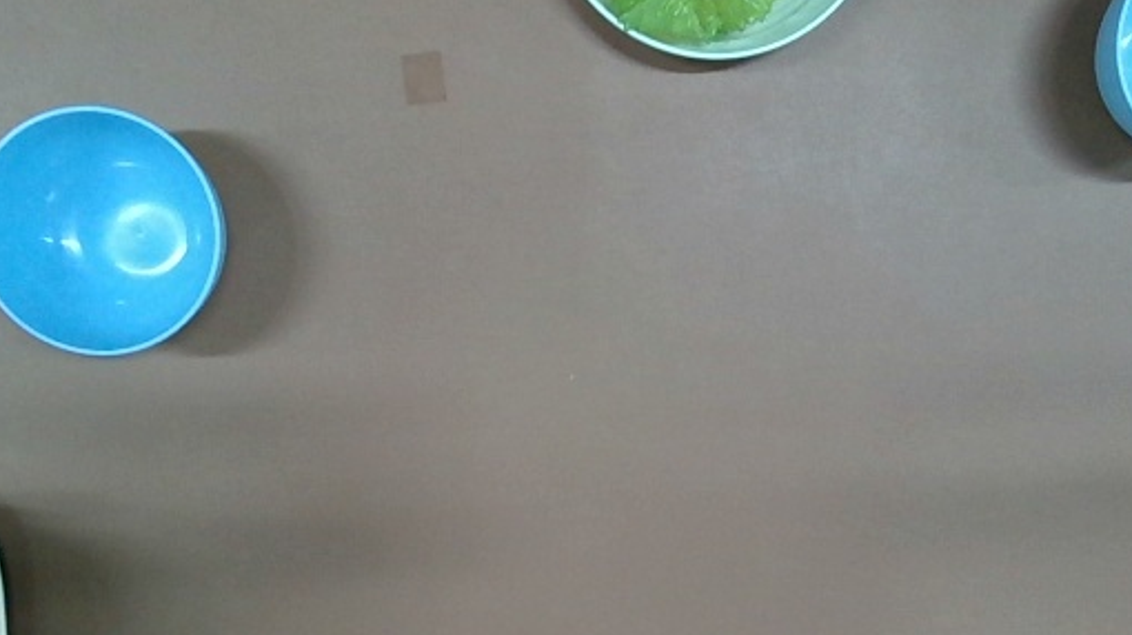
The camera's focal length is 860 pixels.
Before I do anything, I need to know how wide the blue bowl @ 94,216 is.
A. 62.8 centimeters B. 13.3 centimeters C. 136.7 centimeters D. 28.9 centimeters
B
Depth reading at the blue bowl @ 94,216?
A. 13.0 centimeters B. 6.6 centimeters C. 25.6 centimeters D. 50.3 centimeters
D
